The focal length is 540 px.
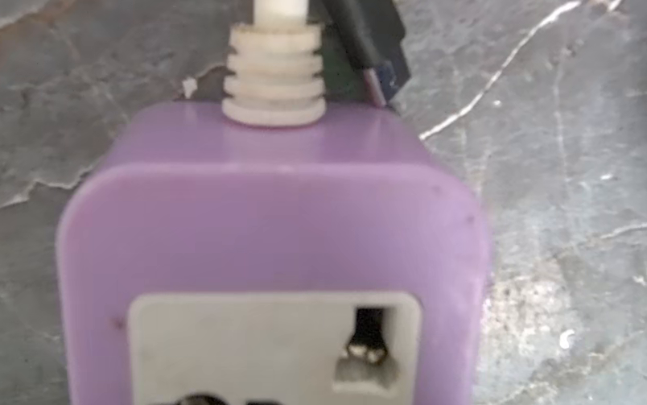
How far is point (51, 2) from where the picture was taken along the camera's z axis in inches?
2.95

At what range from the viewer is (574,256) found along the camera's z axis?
0.102 metres

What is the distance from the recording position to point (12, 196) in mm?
83

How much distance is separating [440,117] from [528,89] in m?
0.015

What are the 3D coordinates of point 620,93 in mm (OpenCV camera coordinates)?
(48, -17, 93)

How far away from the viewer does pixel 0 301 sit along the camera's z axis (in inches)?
3.49

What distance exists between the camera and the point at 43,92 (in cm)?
7.9

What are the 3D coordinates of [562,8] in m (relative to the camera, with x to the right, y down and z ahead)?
(0.037, -0.029, 0.087)

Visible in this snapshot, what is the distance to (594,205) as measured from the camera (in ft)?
0.326

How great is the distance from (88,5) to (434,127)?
5.7cm

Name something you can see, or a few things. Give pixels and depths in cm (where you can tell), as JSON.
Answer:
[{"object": "purple power strip", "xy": [278, 229]}, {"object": "black USB plug", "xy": [363, 19], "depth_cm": 7.5}]

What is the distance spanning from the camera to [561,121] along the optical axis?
9.3 centimetres

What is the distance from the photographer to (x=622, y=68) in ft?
0.302

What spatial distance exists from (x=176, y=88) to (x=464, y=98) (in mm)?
46
